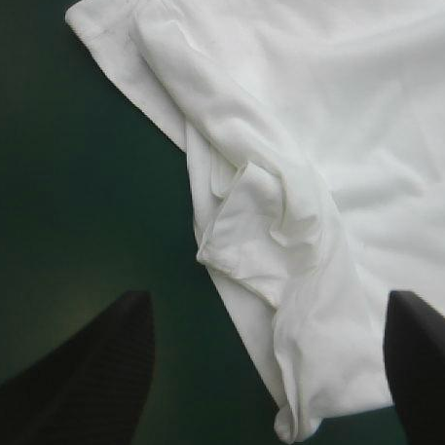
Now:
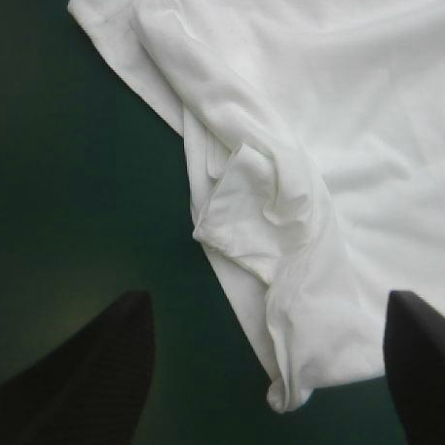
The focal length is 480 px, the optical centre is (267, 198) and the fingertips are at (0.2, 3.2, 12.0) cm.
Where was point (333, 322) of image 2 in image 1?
[344, 350]
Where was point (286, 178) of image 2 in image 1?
[294, 198]
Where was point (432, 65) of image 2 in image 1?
out of view
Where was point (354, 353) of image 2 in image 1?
[366, 382]
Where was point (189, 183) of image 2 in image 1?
[192, 201]
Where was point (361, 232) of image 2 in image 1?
[372, 251]
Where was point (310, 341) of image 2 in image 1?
[320, 370]
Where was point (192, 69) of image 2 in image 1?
[195, 83]
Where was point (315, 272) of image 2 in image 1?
[324, 296]
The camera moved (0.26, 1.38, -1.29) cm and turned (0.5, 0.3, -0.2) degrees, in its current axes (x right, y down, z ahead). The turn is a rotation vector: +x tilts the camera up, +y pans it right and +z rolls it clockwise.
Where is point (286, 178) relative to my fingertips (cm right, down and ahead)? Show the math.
In image 1: (294, 198)
Lens distortion: small
With the camera's turn undone = (294, 198) rotated by (-0.5, -0.3, 0.2) degrees = (291, 202)
Disparity in y = 202 - 178 = 24 px
Pixels from centre = 202 - 198 = 4 px
Depth = (focal length * move down - pixels from centre * move ahead) / disparity = (480 * 1.38 - 4 * (-1.29)) / 24 = (662.4 - (-5.16)) / 24 = 667.56 / 24 = 27.8 cm
Right of the camera = (x - centre x) * depth / focal length = (286 - 267) * 27.8 / 480 = 1.1 cm
Down from the camera = (y - centre y) * depth / focal length = (178 - 198) * 27.8 / 480 = -1.2 cm
Offset = (right, down, depth) - fingertips = (1.1, -1.2, 27.8) - (0.2, 3.2, 12.0) = (0.9, -4.4, 15.8) cm
Between the fingers? no
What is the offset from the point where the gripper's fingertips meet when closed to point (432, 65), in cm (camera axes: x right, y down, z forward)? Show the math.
In image 1: out of view, so can't triangulate
Depth ~ 31.1 cm
Right of the camera = (x - centre x) * depth / focal length = (432 - 267) * 31.1 / 480 = 10.7 cm
Down from the camera = (y - centre y) * depth / focal length = (65 - 198) * 31.1 / 480 = -8.6 cm
Offset = (right, down, depth) - fingertips = (10.7, -8.6, 31.1) - (0.2, 3.2, 12.0) = (10.5, -11.8, 19.1) cm
Between the fingers? no
